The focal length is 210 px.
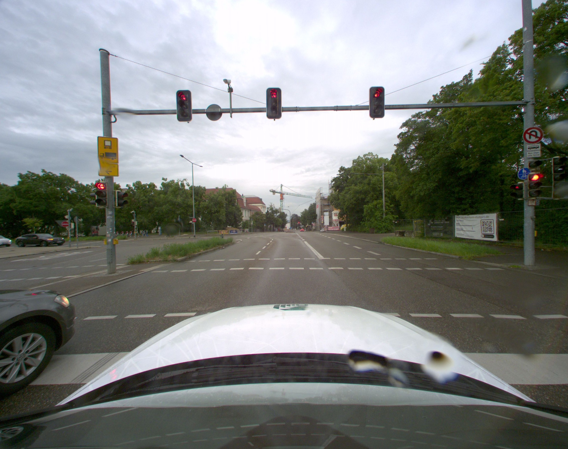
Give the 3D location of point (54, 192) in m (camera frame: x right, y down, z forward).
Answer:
(-44.18, -5.67, 40.27)

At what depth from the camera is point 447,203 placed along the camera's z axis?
58.6 feet

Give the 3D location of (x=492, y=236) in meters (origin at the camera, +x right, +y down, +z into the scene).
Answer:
(13.22, 0.86, 13.76)

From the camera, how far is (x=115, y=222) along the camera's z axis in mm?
50312

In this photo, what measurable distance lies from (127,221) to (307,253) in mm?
52364

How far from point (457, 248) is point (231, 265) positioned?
1078cm

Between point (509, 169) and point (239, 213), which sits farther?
point (239, 213)

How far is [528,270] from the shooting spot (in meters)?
6.93

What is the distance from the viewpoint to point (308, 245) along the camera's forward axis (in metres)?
15.8

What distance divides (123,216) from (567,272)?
6100 cm

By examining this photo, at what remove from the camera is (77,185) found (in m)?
45.8

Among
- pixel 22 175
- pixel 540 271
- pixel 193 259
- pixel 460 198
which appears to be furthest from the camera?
pixel 22 175

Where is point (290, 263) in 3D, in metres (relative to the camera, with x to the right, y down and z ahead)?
(0.08, 1.56, 8.30)

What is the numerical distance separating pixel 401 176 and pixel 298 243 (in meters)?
11.9

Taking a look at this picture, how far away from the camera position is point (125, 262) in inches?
416

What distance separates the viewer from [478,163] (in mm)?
11918

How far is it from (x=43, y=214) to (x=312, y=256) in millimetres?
59234

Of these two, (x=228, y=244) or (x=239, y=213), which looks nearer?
(x=228, y=244)

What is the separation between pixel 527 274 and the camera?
6564 mm

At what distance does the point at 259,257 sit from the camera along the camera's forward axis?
10.0m

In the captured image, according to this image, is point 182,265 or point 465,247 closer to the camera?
point 182,265

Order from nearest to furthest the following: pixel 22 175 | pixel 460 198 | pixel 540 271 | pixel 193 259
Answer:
pixel 540 271 < pixel 193 259 < pixel 460 198 < pixel 22 175

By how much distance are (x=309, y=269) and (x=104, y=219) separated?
62.7 meters
